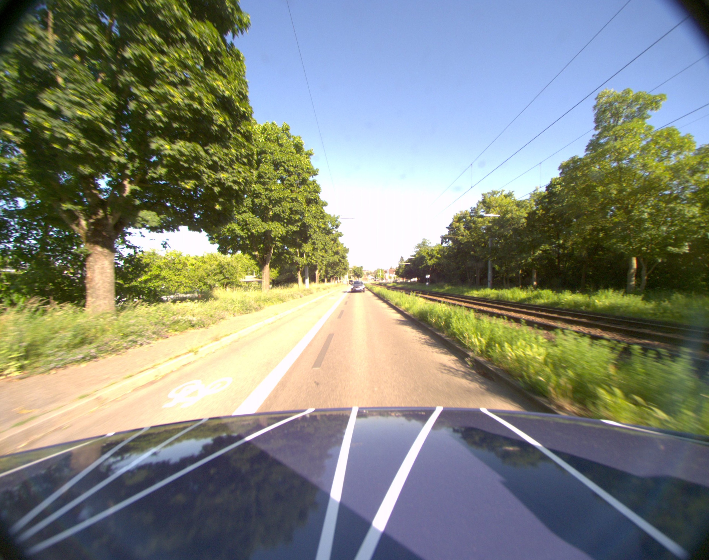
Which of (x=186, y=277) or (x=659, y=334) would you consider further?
(x=186, y=277)

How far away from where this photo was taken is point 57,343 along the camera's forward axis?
4739mm

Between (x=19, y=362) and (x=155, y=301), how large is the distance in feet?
33.9

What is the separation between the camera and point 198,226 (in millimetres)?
7961

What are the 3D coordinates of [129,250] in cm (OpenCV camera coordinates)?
(-1042, -150, 1147)

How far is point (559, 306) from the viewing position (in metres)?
12.1

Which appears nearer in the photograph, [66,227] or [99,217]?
[99,217]

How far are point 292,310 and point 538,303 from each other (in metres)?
13.6

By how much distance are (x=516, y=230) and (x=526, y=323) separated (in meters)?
21.5

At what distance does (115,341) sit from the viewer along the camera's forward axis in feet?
18.4

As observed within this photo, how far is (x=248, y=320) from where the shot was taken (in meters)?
10.4

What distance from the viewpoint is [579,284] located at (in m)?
27.5

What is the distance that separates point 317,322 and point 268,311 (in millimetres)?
4540

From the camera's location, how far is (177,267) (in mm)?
46785

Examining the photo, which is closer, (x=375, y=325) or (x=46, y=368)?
(x=46, y=368)

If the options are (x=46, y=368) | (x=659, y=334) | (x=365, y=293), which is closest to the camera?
(x=46, y=368)

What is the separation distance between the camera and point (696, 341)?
6481 millimetres

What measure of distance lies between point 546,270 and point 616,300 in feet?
97.3

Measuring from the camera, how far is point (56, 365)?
4301mm

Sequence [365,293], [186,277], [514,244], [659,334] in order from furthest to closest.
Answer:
1. [186,277]
2. [365,293]
3. [514,244]
4. [659,334]

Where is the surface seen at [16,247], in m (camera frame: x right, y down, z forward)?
(-14.31, -1.49, 10.48)

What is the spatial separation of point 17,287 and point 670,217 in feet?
97.2

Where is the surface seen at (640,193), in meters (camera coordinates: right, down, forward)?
(16.47, -5.15, 14.39)
